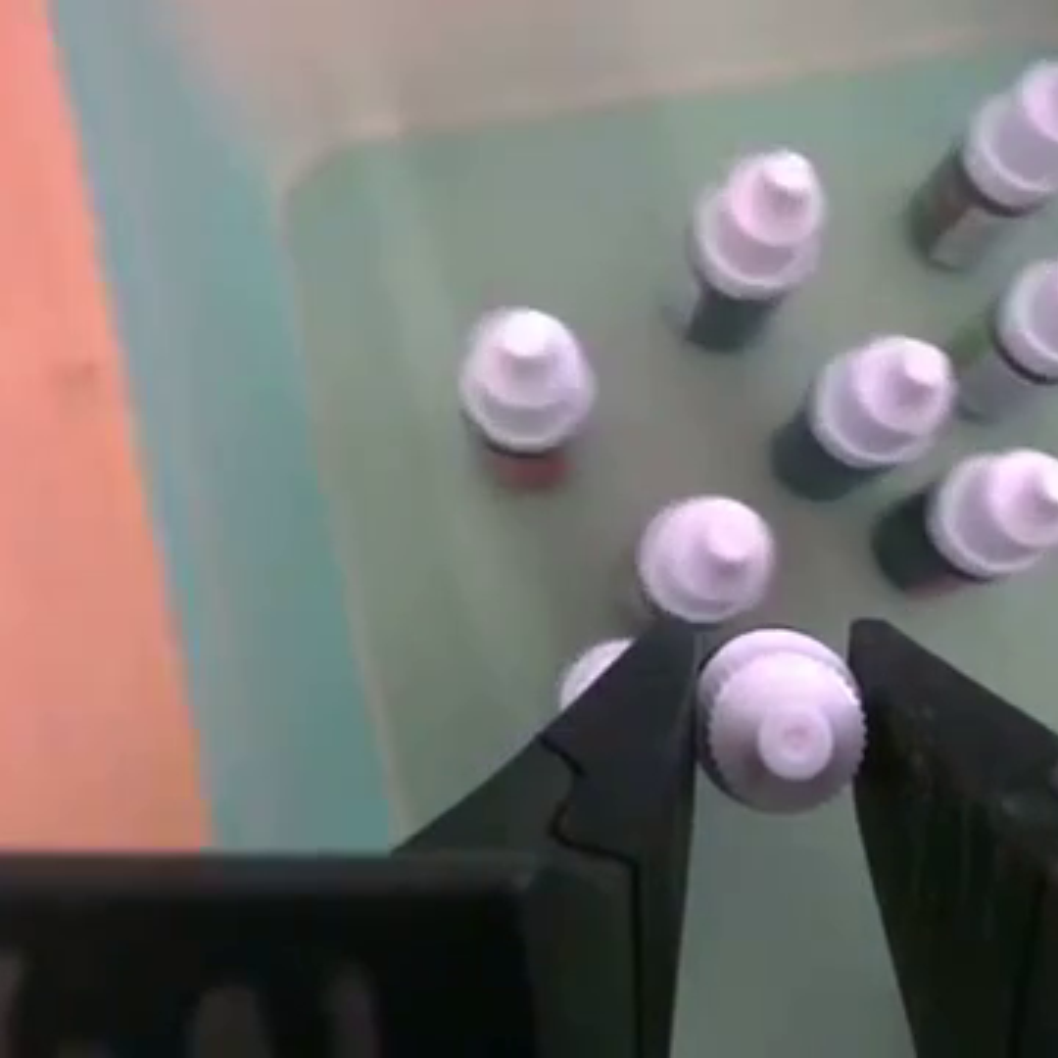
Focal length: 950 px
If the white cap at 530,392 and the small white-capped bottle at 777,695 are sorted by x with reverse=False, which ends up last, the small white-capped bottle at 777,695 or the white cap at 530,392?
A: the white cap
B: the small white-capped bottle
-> B
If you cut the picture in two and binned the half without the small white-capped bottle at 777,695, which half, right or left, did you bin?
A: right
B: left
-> B
